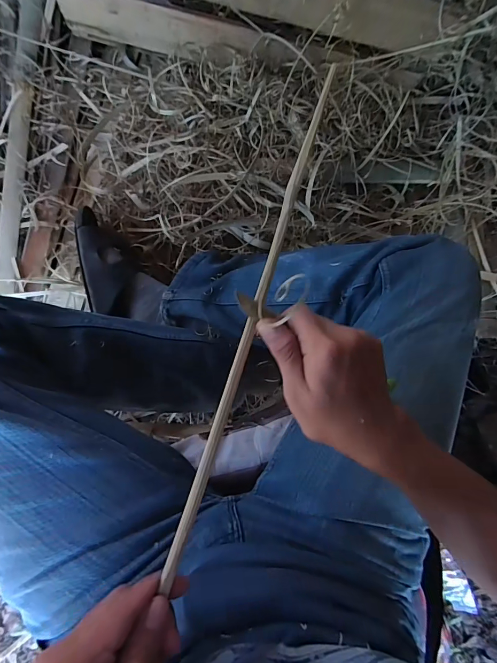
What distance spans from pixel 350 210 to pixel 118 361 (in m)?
0.431

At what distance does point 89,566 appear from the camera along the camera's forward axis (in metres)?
0.321

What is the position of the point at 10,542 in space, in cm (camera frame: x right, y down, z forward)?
(-21.3, 18.9, 32.0)

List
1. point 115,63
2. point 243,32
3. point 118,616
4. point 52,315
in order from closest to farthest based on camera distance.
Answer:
point 118,616 → point 52,315 → point 243,32 → point 115,63

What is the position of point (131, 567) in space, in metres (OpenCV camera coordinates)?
(-0.107, 0.216, 0.327)

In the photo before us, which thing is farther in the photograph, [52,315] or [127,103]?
[127,103]

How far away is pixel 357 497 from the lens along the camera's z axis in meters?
0.349

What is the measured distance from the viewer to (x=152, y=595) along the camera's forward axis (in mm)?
220

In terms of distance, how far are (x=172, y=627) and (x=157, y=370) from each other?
1.013 feet

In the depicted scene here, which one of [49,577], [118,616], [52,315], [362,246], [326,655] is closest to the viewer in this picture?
[118,616]

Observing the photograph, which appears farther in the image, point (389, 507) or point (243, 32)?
point (243, 32)

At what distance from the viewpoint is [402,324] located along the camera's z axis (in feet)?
1.286

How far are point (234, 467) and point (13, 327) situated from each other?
301 mm

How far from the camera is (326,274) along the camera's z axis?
483mm

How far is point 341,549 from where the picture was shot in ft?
1.096

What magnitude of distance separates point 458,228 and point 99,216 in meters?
0.633

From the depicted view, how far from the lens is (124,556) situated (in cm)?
32.7

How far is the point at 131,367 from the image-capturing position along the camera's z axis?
18.60 inches

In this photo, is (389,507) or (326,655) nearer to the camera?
(326,655)

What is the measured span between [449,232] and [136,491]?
2.136 feet

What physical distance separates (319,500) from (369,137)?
21.65 inches

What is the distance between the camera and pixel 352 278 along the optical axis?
456 millimetres

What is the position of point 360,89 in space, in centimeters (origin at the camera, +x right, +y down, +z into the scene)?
(17.9, -38.8, 57.2)
